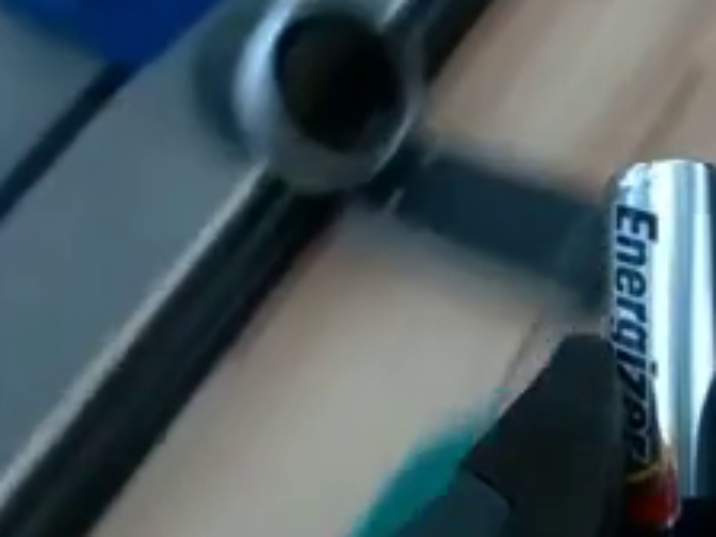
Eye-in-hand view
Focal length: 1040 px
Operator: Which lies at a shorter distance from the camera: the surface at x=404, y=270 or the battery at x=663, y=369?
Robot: the battery at x=663, y=369
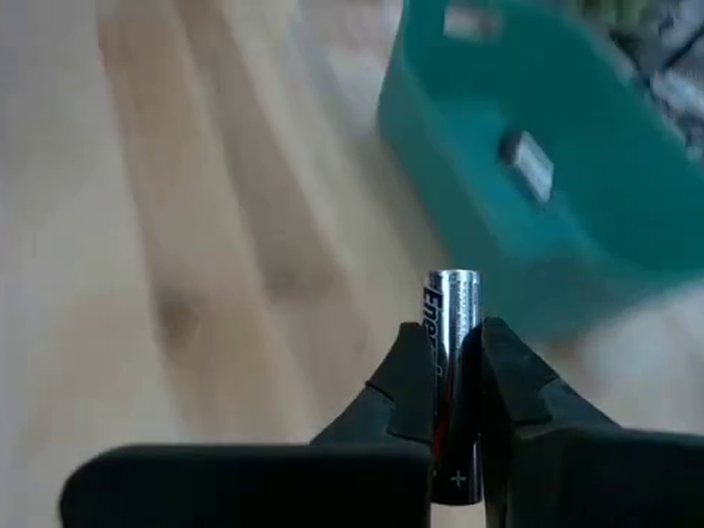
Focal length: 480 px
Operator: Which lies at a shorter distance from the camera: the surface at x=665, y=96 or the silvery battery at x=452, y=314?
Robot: the silvery battery at x=452, y=314
